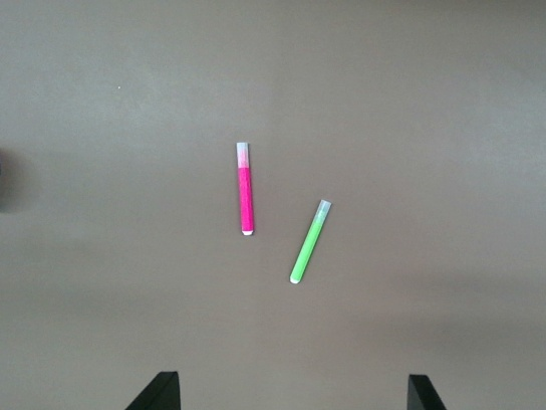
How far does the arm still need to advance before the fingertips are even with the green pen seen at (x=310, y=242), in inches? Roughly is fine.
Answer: 16 in
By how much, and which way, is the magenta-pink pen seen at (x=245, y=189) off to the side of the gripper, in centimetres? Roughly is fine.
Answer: left: 10 cm
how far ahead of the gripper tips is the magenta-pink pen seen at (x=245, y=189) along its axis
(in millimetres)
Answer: 411 mm
